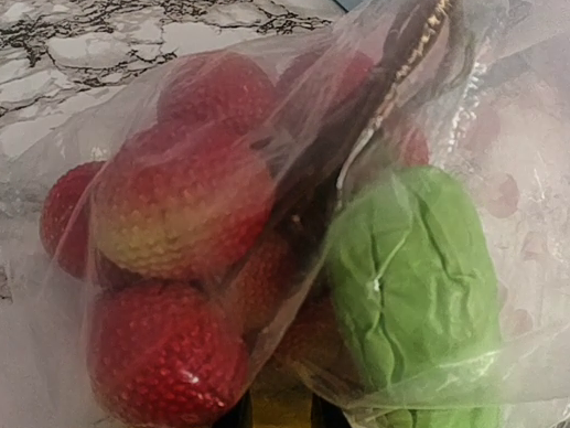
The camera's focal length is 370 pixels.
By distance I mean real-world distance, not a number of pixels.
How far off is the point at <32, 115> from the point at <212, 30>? 10.4 centimetres
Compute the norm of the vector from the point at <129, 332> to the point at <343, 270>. 4.7 centimetres
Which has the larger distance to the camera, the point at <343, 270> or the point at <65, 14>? The point at <65, 14>
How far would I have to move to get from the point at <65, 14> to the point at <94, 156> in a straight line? 8.3 centimetres
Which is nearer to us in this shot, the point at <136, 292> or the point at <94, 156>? The point at <136, 292>
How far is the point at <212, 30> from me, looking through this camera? 18.3 centimetres
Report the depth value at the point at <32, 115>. 12.8 centimetres
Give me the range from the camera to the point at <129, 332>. 7.1 centimetres
